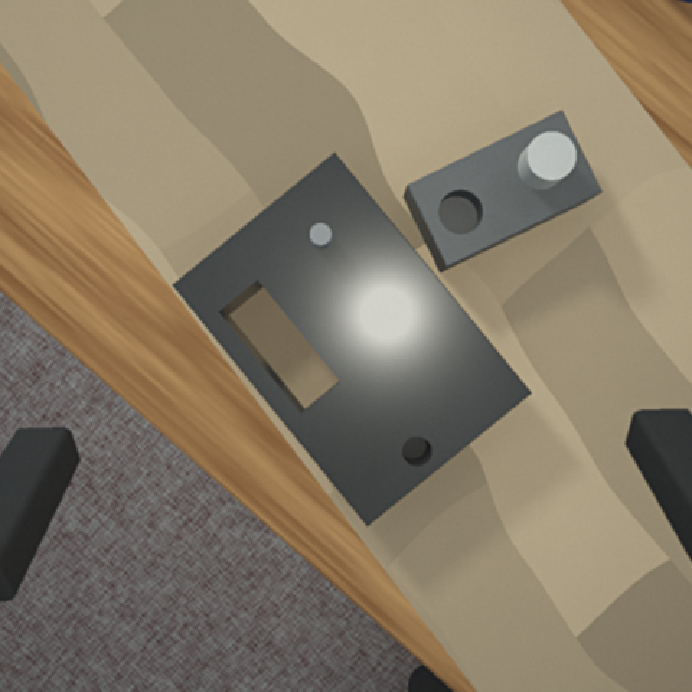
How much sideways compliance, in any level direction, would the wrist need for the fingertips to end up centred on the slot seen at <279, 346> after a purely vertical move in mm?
35 millimeters.
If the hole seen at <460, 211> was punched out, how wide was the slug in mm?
19 millimeters.
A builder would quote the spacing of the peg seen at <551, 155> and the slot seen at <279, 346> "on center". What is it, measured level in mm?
135 millimeters.
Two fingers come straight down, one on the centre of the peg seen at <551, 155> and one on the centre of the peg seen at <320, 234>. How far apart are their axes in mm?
99 millimeters.
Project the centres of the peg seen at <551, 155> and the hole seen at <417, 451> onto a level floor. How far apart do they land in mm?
132 millimeters.
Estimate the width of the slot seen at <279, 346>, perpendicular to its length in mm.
21 millimeters.
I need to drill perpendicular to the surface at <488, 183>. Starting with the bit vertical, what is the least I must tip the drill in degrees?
0 deg.
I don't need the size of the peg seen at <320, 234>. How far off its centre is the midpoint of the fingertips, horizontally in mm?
65 millimeters.
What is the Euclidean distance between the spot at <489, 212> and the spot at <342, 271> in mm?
68 millimeters.
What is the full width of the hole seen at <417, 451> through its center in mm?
13 millimeters.
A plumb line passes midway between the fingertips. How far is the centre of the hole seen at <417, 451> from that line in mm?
39 millimeters.
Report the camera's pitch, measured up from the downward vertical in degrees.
1 deg.
